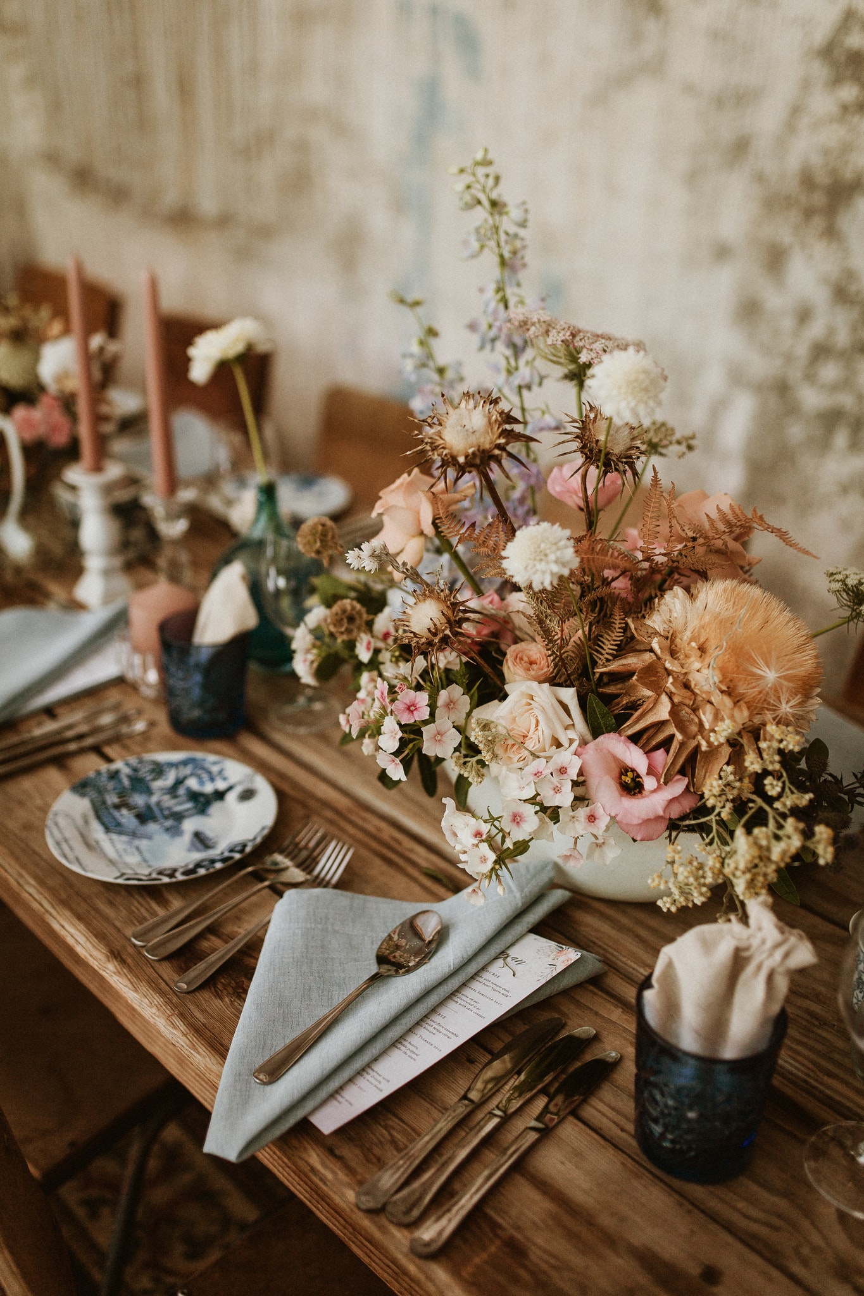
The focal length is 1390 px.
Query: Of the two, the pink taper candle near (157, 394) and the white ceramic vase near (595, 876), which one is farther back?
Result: the pink taper candle
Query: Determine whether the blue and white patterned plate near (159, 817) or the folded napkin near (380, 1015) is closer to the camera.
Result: the folded napkin
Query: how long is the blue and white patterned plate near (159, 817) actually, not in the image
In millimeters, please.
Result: 208mm
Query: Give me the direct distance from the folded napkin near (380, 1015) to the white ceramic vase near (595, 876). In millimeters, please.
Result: 223mm
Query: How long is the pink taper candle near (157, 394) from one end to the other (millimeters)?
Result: 253mm
